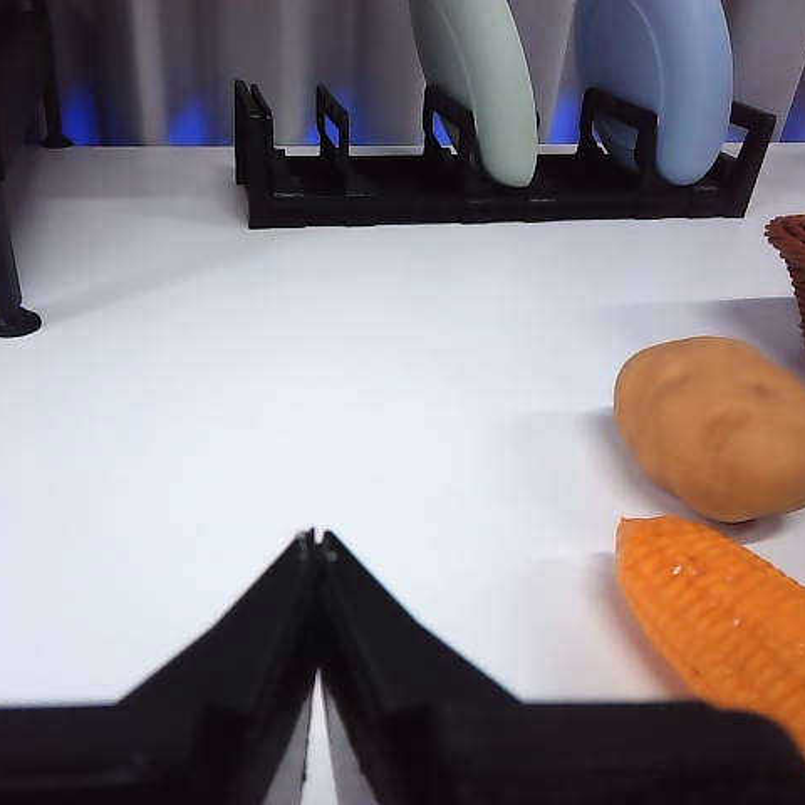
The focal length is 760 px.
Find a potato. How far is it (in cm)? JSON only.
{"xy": [723, 428], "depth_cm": 26.4}
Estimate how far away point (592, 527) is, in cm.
29.6
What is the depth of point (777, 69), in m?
0.842
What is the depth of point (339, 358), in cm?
39.8
